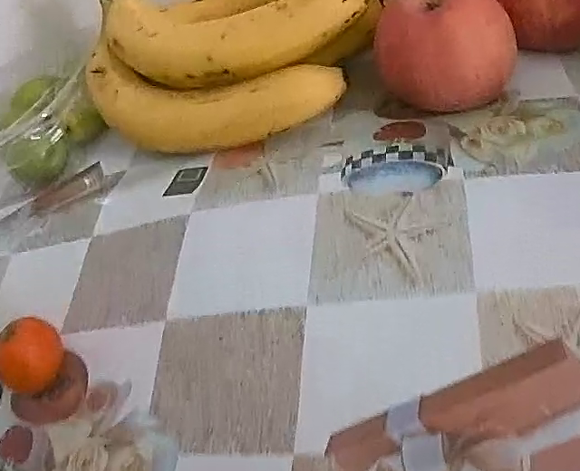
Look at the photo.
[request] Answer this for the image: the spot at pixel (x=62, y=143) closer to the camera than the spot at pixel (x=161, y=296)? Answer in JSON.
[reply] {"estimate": false}
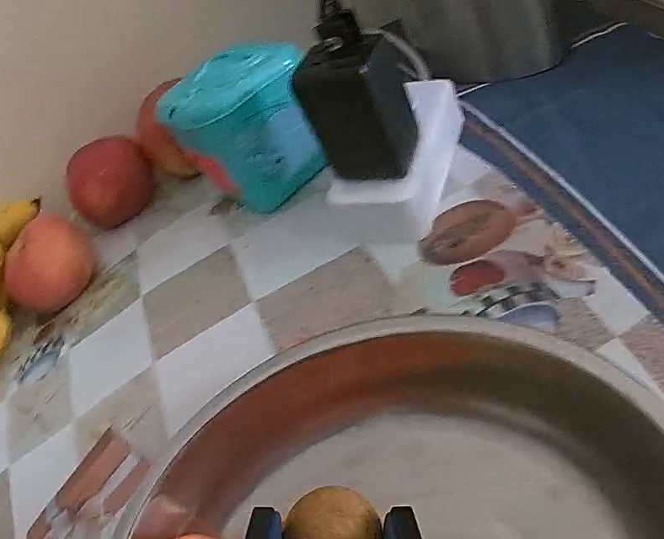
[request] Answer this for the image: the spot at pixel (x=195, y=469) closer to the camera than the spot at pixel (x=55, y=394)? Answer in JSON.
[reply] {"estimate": true}
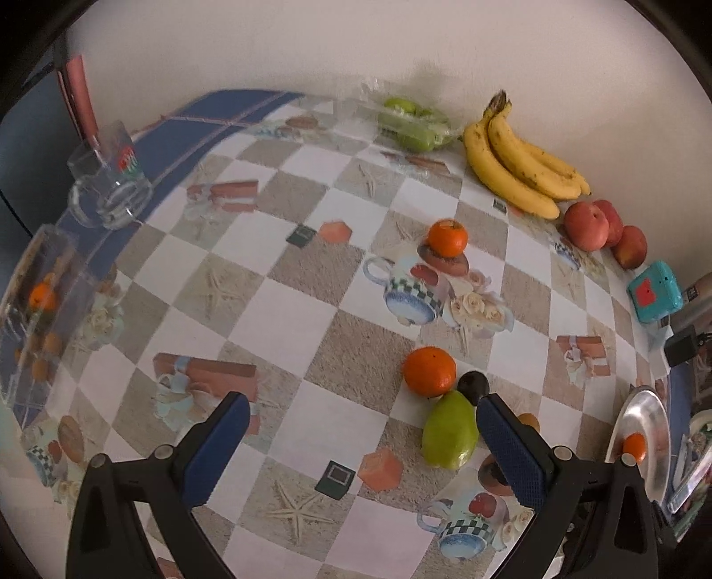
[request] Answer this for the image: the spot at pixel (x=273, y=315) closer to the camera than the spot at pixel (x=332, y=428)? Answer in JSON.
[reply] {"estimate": false}
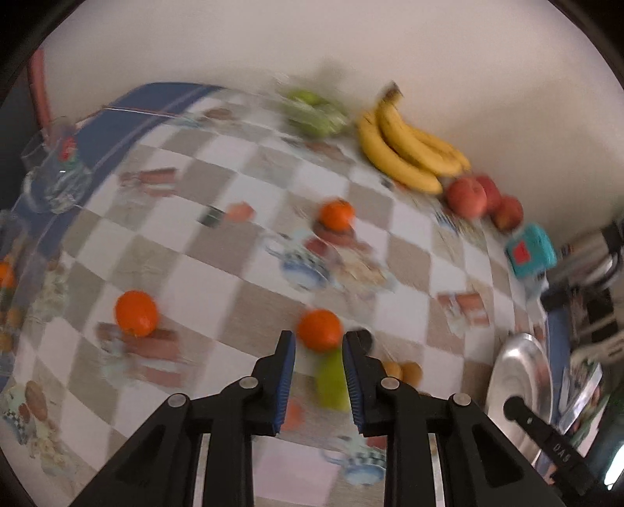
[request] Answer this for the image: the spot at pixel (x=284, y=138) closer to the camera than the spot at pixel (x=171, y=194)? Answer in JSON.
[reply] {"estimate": false}
